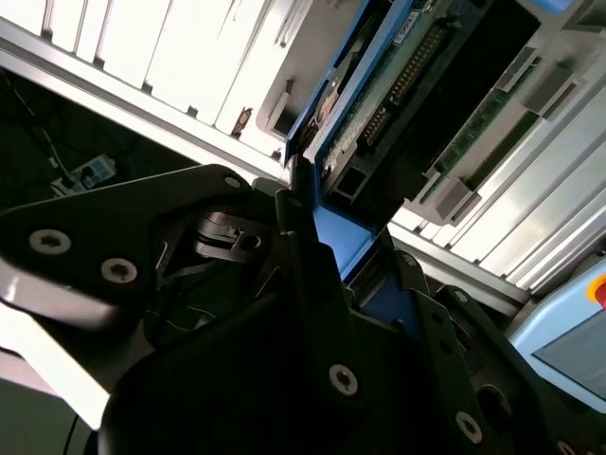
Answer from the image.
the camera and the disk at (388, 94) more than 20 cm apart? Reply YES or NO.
NO

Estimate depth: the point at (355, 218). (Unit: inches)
5.3 in

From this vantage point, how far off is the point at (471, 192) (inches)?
12.6 in

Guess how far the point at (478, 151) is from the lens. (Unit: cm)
32.1 cm

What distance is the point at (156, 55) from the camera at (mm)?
295 mm

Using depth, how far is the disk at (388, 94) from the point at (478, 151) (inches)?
9.3 in

